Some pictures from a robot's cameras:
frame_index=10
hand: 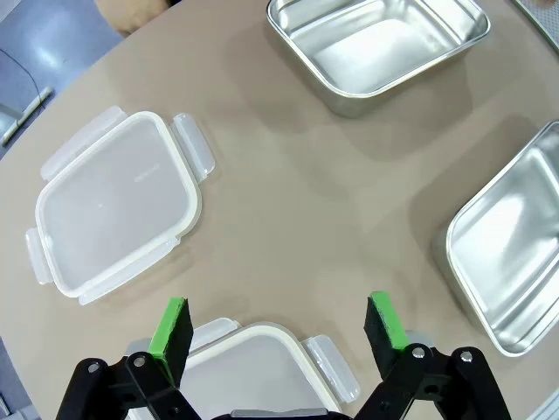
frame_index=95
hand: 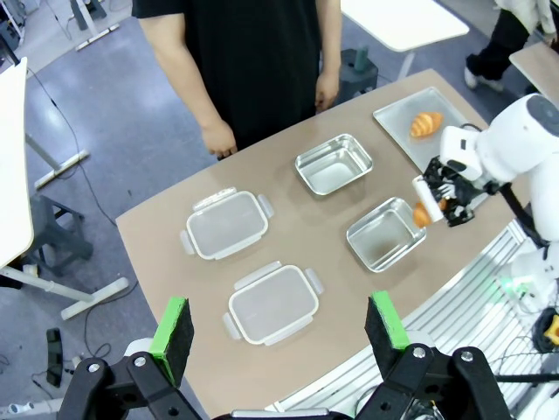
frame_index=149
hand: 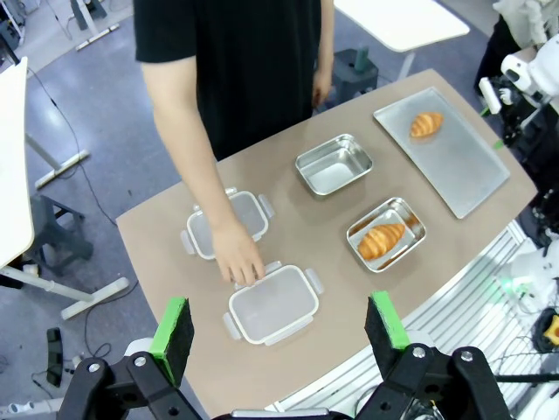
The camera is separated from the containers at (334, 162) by 85 cm.
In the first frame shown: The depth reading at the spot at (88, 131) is 27 cm.
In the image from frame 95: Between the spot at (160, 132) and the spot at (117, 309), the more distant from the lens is the spot at (160, 132).
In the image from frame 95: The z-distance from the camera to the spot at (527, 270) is 77 cm.
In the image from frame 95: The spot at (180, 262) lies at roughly 74 cm from the camera.
